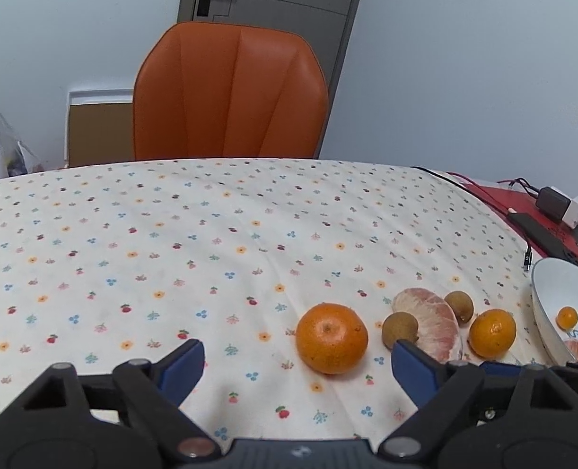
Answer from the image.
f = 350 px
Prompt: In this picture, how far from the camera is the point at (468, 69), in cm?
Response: 100.5 centimeters.

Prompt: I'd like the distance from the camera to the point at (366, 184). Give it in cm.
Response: 45.1 centimeters.

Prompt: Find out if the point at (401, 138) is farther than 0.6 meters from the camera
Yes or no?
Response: Yes.

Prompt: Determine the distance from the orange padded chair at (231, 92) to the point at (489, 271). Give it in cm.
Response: 75.8 centimeters.

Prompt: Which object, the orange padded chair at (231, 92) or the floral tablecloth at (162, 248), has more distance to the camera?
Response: The orange padded chair.

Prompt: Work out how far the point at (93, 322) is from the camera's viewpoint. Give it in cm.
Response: 19.9 centimeters.

